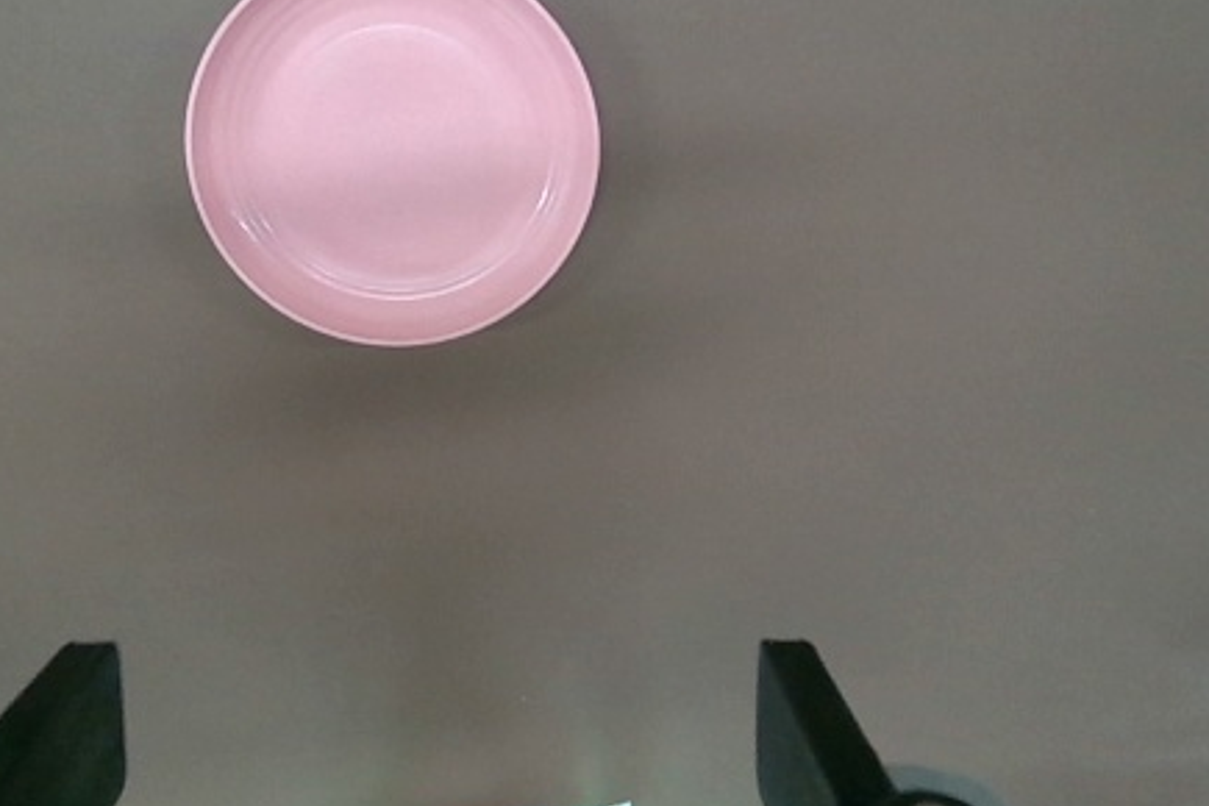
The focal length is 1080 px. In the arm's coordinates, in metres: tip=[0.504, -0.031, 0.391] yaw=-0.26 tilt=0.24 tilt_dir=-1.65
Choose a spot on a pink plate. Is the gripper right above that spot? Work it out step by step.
Pink plate: pixel (396, 140)
Spot straight below the gripper: (453, 130)
Gap right in the picture ~ -0.029 m
Gap up in the picture ~ -0.005 m
Picture right, in the arm's axes = (cos(yaw), sin(yaw)) = (cos(-0.26), sin(-0.26)) = (0.966, -0.257)
Picture up, in the arm's axes = (-sin(yaw), cos(yaw)) = (0.257, 0.966)
Move = gap right * picture right + gap up * picture up = -0.029 * (0.966, -0.257) + (-0.005) * (0.257, 0.966) = (-0.029, 0.003) m
New position = tip + move = (0.504, -0.031) + (-0.029, 0.003) = (0.475, -0.028) m
Distance to move = sqrt((-0.029)**2 + 0.003**2) = 0.029 m
Lined up (within 0.02 m)? 0.029 >= 0.02, so no
